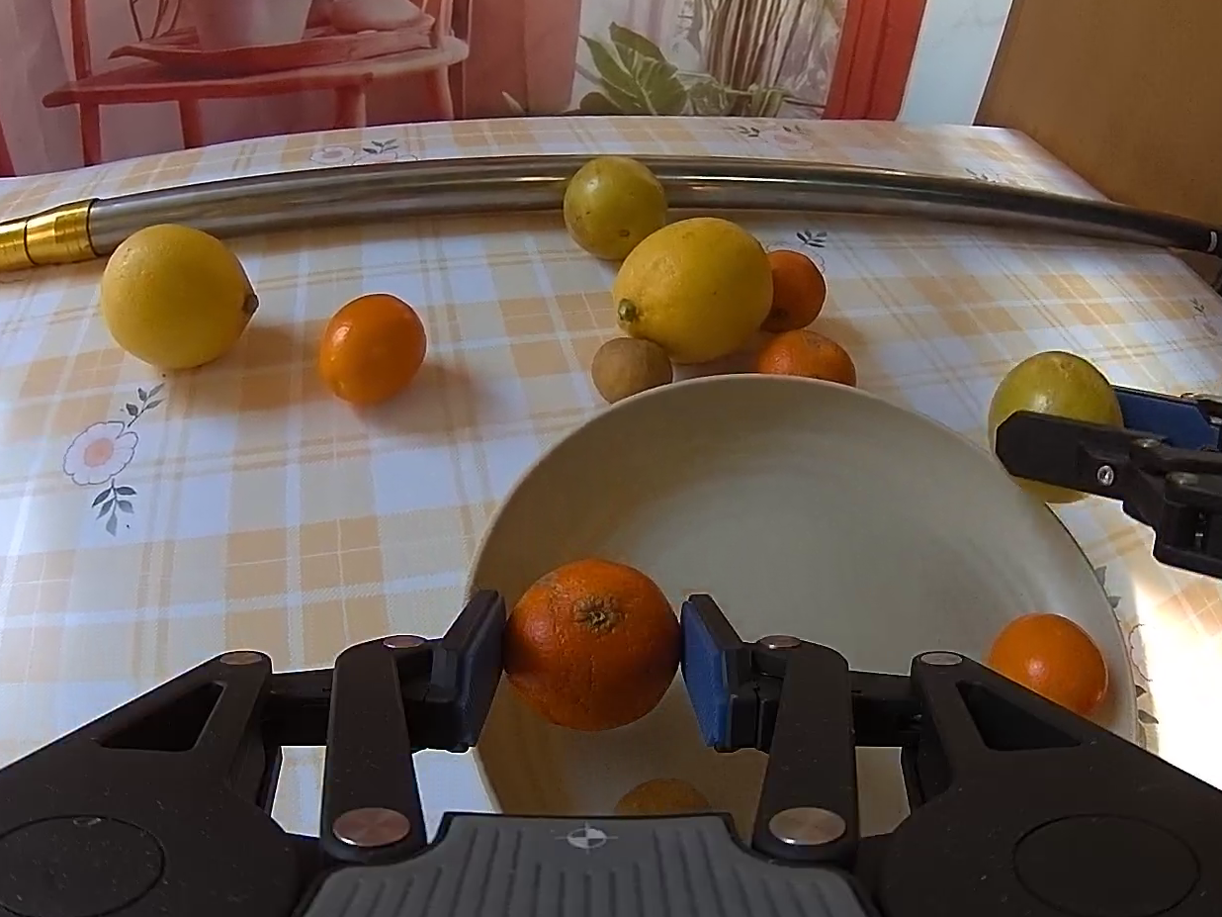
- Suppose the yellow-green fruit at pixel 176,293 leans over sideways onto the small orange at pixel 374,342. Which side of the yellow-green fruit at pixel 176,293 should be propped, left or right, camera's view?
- right
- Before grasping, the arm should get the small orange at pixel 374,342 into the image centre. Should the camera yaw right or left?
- left
